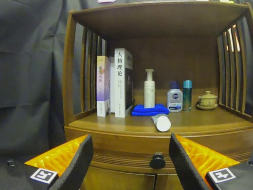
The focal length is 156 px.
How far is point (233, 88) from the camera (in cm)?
49.4
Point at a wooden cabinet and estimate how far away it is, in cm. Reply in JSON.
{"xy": [112, 188], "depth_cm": 34.9}
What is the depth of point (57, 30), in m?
1.029
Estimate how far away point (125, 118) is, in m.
0.500
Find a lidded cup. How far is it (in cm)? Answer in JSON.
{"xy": [207, 99], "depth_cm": 56.7}
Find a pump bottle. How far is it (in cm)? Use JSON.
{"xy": [149, 88], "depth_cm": 60.7}
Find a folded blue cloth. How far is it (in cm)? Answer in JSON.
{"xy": [149, 110], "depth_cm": 53.9}
